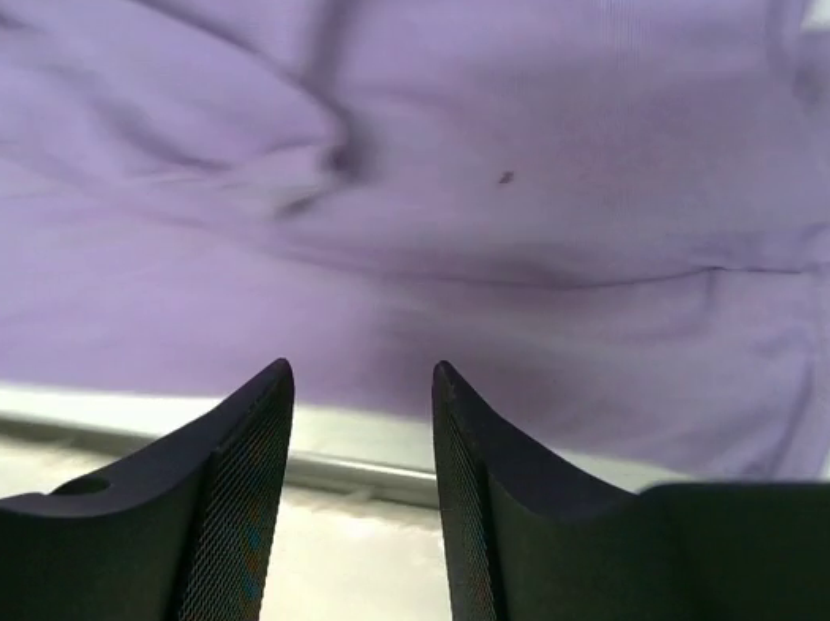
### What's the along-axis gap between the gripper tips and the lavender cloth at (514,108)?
2.5in.

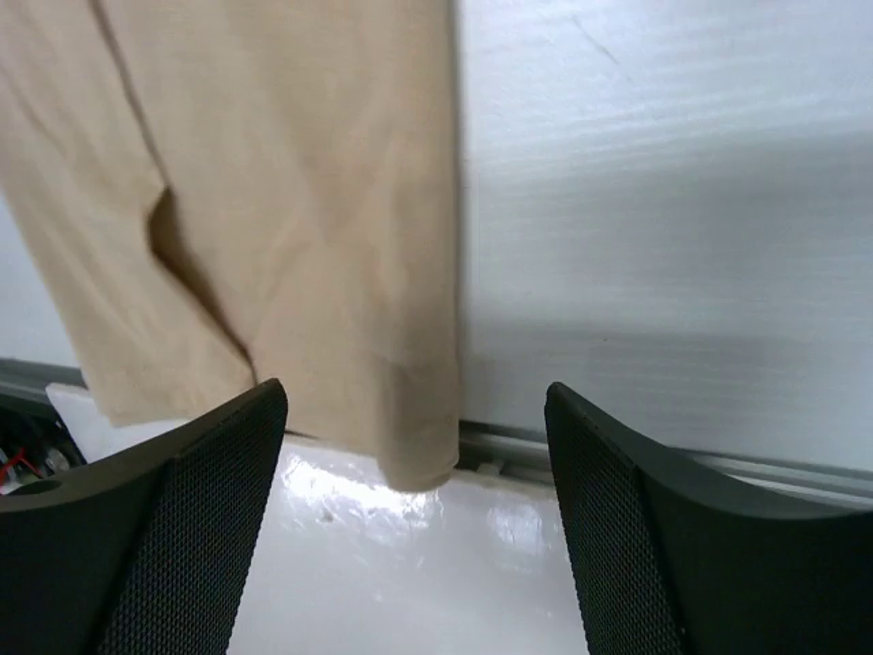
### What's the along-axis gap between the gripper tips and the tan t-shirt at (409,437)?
0.5in.

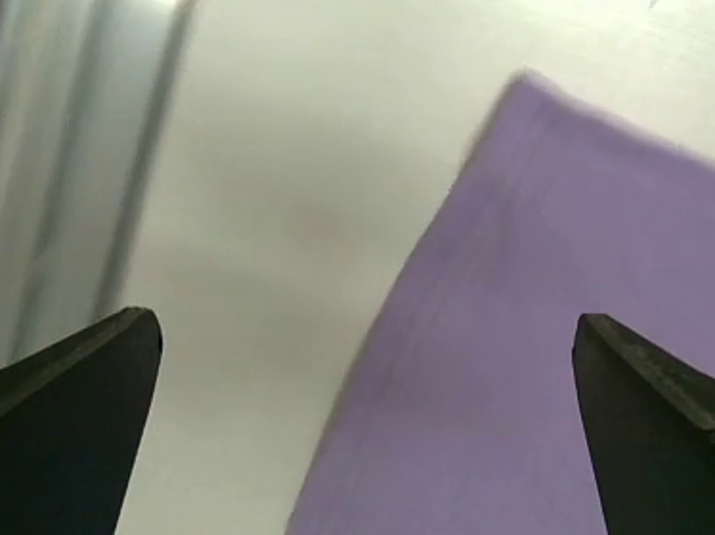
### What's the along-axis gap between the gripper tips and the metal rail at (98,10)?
5.9in.

